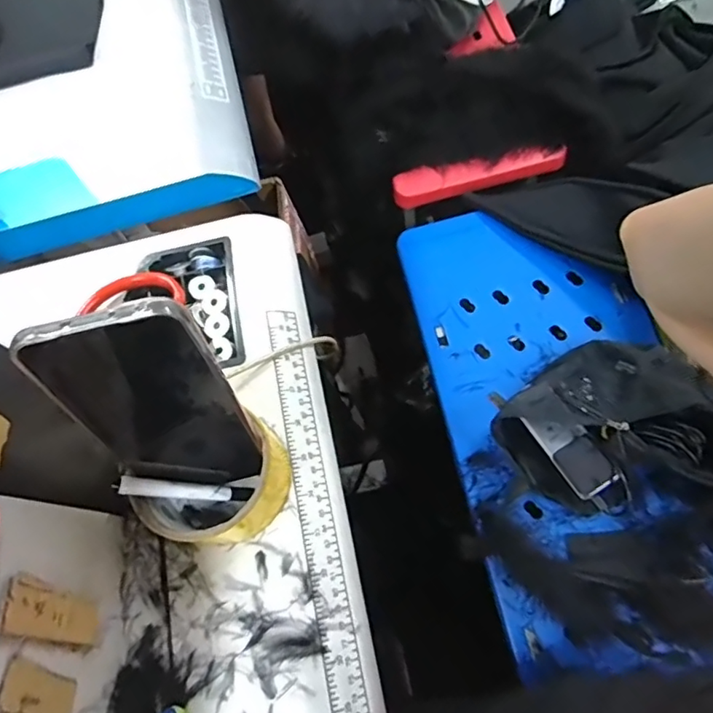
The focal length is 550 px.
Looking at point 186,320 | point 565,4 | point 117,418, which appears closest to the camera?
point 186,320

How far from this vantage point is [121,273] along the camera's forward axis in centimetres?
44.8

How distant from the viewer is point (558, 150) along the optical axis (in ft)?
2.56

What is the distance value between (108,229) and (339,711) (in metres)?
0.41

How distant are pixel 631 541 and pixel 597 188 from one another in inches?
17.57

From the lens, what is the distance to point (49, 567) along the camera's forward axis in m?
0.29

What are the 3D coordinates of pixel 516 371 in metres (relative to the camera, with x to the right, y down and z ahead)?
(0.198, 0.019, 0.684)

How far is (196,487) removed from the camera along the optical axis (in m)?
0.34

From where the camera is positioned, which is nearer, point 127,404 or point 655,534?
point 127,404

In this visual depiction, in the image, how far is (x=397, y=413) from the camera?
113.1cm

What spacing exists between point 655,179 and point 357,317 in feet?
2.07

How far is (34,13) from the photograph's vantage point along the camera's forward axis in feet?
1.76

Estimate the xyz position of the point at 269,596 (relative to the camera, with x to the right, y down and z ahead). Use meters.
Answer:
(-0.055, 0.152, 0.351)

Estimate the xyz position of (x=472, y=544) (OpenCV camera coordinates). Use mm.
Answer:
(128, 207, 611)

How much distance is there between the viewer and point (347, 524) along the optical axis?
0.39 m

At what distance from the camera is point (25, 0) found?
0.54 m

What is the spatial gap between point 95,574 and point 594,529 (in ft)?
1.66

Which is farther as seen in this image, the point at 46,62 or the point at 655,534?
the point at 655,534

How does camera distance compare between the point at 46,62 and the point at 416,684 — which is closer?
the point at 46,62

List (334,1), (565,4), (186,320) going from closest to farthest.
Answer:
(186,320), (334,1), (565,4)

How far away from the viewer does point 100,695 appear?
0.32m

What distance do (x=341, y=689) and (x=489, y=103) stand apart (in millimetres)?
740

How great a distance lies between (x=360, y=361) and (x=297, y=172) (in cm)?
42.2
